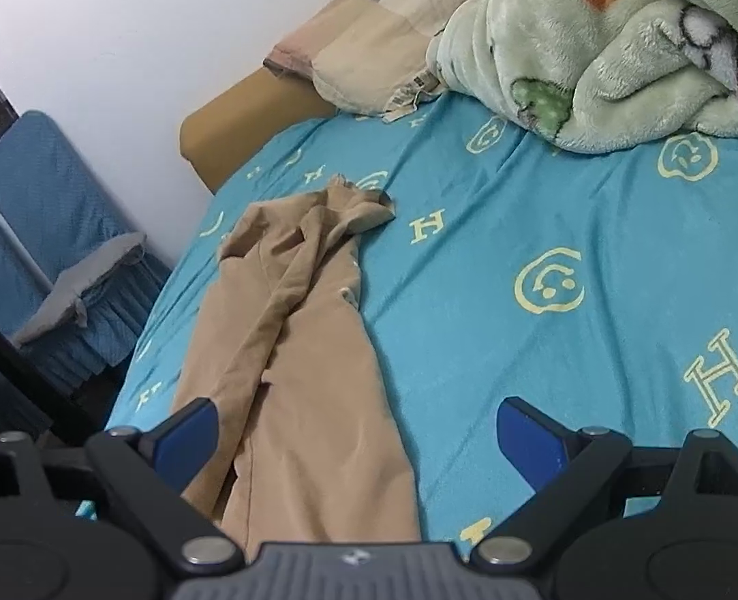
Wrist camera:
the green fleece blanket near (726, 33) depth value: 299 mm
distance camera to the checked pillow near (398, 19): 919 mm
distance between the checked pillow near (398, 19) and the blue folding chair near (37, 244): 1286 mm
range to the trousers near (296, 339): 432 mm
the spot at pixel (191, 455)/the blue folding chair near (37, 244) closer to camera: the spot at pixel (191, 455)
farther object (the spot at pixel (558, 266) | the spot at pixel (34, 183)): the spot at pixel (34, 183)
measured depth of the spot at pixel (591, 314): 341 mm
